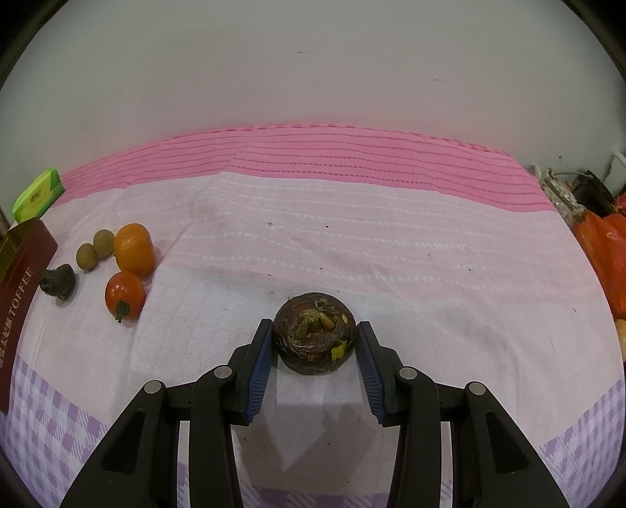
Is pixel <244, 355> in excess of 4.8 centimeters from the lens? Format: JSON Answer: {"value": true}
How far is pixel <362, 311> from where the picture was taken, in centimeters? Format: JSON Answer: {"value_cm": 13.6}
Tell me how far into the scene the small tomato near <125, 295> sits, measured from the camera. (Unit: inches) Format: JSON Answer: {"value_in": 4.4}
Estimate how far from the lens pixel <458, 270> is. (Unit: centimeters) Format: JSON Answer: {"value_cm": 15.7}
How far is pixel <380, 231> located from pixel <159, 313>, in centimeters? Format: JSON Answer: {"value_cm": 16.7}
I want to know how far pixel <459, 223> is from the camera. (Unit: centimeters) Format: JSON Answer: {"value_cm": 19.2}
